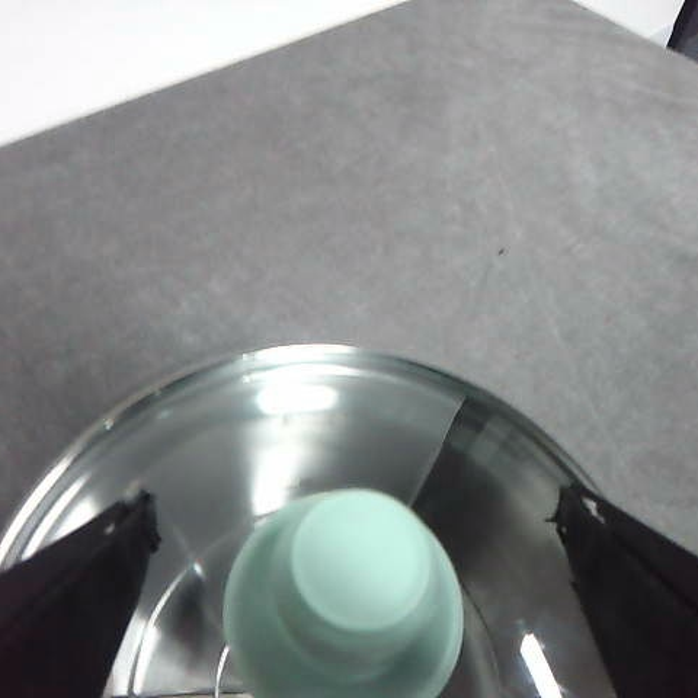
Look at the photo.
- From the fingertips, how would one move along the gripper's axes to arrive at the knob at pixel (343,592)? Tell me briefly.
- 0.4 centimeters left, 1.2 centimeters down and 0.8 centimeters back in the hand's frame.
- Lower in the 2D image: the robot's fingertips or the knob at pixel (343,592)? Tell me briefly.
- In the 2D image, the knob at pixel (343,592) appears lower than the robot's fingertips.
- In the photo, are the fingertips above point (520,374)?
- No.
